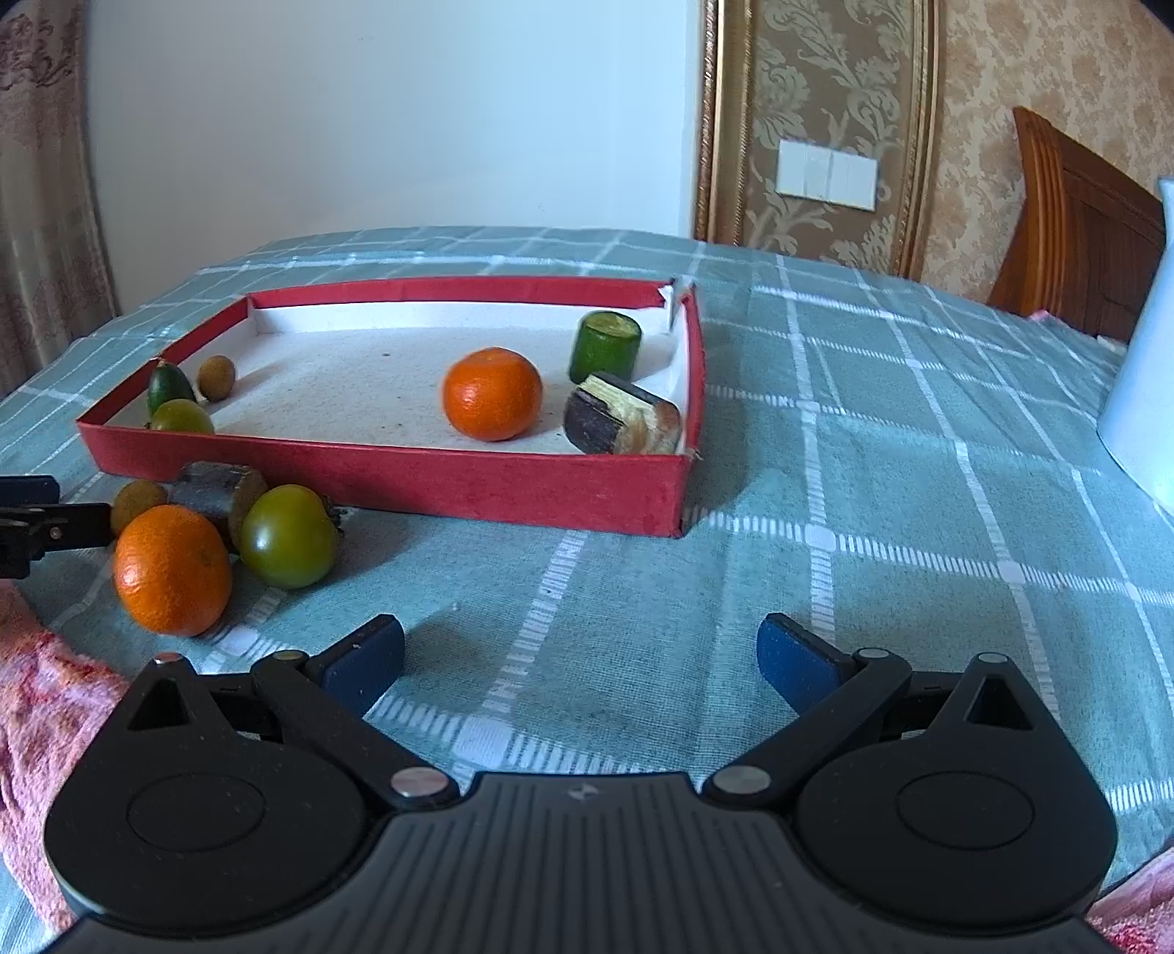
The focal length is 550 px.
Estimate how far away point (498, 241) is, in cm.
56.1
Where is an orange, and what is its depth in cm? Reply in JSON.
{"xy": [173, 574], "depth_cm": 13.0}
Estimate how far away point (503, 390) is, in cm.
22.2
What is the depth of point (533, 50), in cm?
65.8
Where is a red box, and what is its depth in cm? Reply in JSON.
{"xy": [307, 349], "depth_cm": 32.3}
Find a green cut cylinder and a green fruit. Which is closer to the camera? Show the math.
Green cut cylinder: at (609, 336), depth ≈ 26.0 cm
Green fruit: at (287, 534), depth ≈ 15.6 cm
Comparison: 15.6 < 26.0
Closer: green fruit
